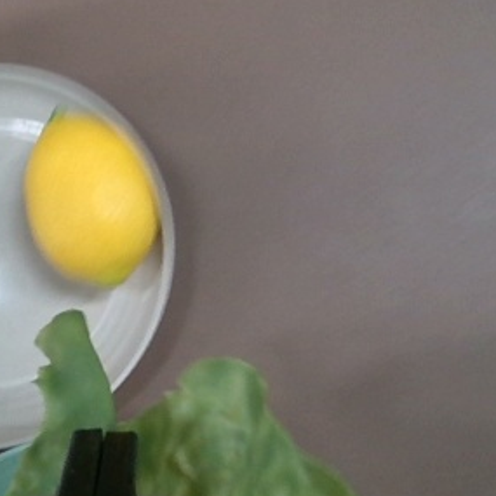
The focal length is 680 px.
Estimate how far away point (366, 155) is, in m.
0.361
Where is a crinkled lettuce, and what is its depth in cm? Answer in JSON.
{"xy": [216, 451], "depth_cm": 15.7}
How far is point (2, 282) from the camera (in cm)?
36.1
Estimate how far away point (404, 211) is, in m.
0.354
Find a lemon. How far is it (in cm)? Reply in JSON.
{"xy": [93, 207], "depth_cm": 30.4}
